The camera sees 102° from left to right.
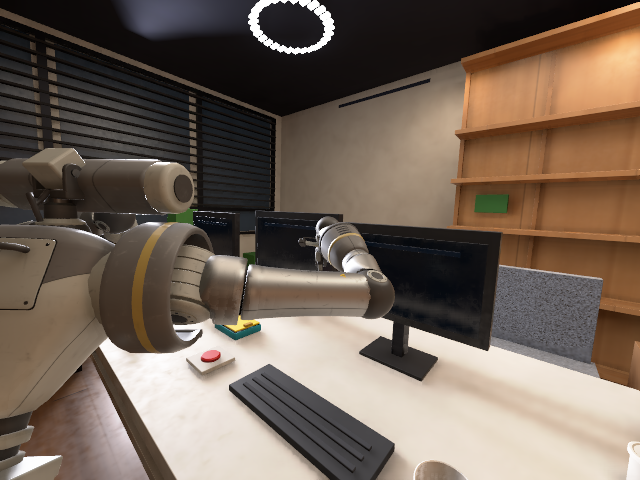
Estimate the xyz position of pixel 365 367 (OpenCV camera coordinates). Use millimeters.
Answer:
(148, 414, 846)

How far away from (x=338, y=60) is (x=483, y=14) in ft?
4.710

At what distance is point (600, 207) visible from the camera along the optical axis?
2.043 meters

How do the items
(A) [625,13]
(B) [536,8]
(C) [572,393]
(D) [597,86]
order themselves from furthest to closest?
(B) [536,8] → (D) [597,86] → (A) [625,13] → (C) [572,393]

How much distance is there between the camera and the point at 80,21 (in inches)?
99.66

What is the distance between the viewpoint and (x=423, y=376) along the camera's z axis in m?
0.792

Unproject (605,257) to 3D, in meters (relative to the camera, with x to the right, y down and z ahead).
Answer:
(2.236, 0.137, 2.042)

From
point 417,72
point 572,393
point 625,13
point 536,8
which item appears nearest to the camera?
point 572,393

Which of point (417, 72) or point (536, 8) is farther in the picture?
point (417, 72)

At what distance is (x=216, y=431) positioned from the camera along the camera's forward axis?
1.918ft

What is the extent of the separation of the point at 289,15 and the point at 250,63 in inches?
38.85

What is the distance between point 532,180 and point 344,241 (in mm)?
2324

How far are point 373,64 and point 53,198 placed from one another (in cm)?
352.6

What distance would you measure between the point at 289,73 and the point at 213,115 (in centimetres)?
138.5

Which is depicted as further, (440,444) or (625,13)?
(625,13)

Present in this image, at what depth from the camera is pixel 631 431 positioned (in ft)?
2.048

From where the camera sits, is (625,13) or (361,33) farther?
(361,33)

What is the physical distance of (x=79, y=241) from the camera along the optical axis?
13.76 inches

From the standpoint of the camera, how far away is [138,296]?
1.023ft

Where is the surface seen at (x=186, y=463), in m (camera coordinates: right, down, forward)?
(-0.261, 0.437, 0.509)

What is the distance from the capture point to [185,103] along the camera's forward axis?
143.44 inches

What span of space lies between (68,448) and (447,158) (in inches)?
153.23

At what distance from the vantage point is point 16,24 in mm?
2440
